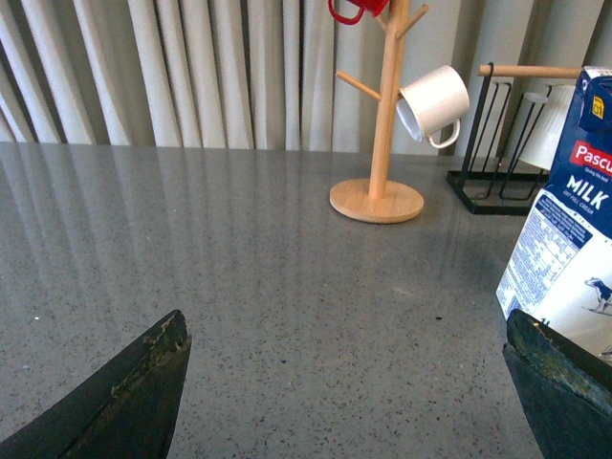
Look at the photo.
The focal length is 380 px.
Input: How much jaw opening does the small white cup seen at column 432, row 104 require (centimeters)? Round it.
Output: around 8 centimeters
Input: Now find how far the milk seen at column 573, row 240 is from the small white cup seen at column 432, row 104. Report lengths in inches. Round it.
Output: around 9 inches
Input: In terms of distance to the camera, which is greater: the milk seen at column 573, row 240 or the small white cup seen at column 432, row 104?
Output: the small white cup
